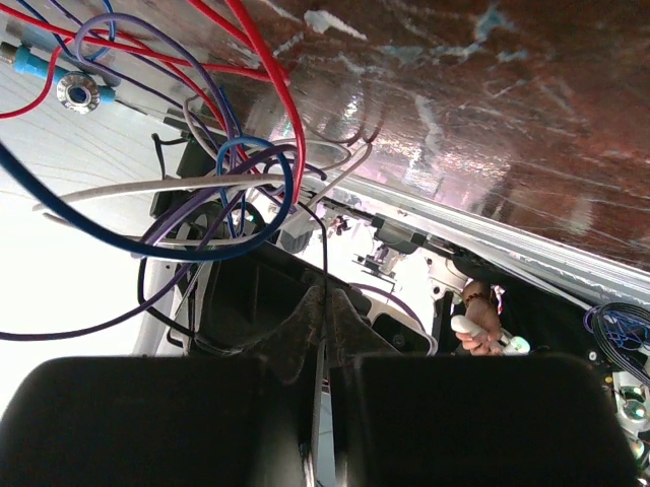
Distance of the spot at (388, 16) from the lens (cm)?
About 6.3 cm
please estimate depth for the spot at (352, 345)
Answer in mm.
About 89 mm
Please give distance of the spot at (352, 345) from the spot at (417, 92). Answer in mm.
About 59 mm
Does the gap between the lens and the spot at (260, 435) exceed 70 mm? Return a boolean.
False
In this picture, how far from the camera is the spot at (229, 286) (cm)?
About 20.4 cm
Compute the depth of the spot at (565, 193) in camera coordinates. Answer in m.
About 0.115 m
